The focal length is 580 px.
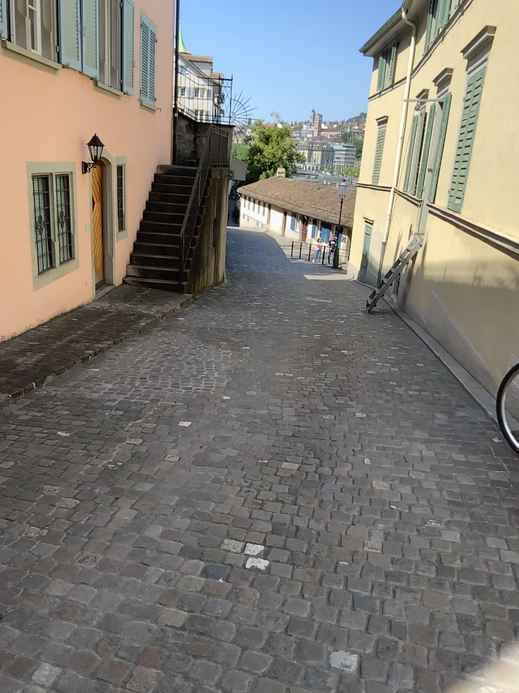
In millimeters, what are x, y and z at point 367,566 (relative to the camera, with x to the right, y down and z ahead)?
(461, 952, 2492)

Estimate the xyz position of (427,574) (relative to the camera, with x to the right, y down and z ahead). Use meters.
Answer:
(0.71, 0.97, 2.45)

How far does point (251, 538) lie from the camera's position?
8.71 ft

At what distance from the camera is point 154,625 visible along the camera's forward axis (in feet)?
6.82

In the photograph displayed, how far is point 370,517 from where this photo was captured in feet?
9.48

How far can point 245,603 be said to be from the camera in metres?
2.21

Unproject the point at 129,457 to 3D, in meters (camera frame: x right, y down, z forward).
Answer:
(-0.79, 0.68, 3.47)

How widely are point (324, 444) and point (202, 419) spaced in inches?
35.5

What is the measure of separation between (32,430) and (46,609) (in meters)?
1.86

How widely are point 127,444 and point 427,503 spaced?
6.05ft

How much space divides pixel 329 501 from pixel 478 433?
153 cm

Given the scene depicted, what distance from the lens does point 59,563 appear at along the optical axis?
7.88 feet

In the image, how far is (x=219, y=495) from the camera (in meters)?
3.05

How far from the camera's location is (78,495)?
297 cm

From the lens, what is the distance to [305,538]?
2676 millimetres

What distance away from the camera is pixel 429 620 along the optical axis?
2182 millimetres

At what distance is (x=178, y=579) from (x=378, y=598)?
803mm
